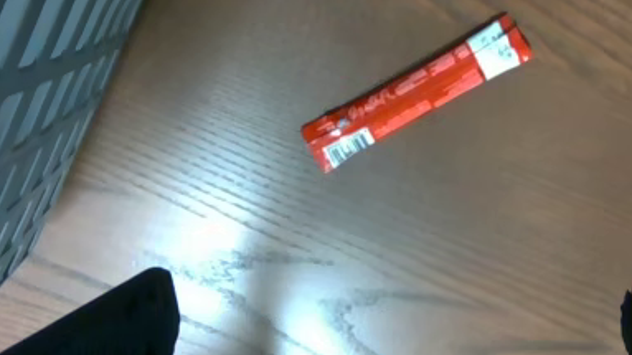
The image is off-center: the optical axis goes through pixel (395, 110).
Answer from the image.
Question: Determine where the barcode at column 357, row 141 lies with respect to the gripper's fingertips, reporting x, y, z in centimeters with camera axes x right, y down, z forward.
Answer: (-2.5, -1.2, 26.1)

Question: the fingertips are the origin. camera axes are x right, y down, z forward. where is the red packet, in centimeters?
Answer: (6.5, -7.2, 25.8)

